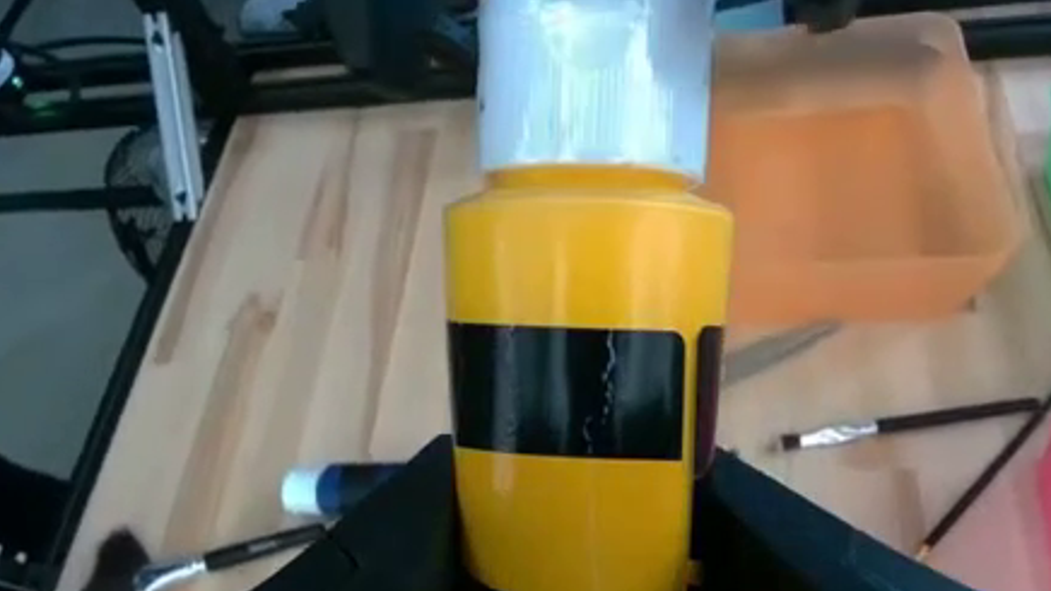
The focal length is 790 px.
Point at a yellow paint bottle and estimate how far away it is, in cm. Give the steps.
Position in the image: (586, 247)
Edges: (451, 366), (717, 366)
Apparent size = 717 - 451 = 266 px
True size ≈ 2.8 cm
Distance = focal length * true size / apparent size = 790 * 2.8 / 266 = 8.3 cm
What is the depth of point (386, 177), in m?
0.599
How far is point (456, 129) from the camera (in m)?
0.610
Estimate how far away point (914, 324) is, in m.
0.451
